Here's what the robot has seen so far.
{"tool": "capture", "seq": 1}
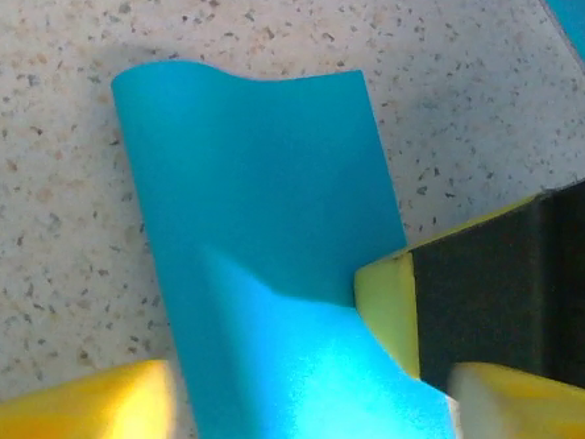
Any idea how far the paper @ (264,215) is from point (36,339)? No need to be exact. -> 7 cm
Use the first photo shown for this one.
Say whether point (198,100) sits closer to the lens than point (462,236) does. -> nope
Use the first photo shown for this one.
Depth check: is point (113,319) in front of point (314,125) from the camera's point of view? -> yep
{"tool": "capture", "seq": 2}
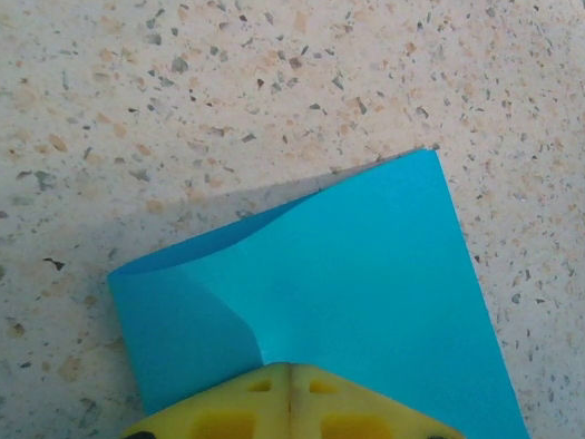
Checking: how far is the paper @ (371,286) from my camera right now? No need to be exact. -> 11 cm
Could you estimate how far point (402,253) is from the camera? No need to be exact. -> 12 cm
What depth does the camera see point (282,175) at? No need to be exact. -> 10 cm
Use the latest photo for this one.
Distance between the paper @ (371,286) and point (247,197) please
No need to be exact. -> 4 cm
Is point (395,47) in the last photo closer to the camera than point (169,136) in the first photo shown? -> yep
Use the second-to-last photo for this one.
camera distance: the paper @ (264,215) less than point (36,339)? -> nope
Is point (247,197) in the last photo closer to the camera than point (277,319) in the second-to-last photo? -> yep
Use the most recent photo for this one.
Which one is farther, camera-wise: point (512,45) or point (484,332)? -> point (512,45)
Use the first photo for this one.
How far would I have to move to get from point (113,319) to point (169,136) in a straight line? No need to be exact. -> 6 cm
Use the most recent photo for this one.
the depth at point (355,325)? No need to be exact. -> 11 cm
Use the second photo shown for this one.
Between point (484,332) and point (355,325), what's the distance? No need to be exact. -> 5 cm
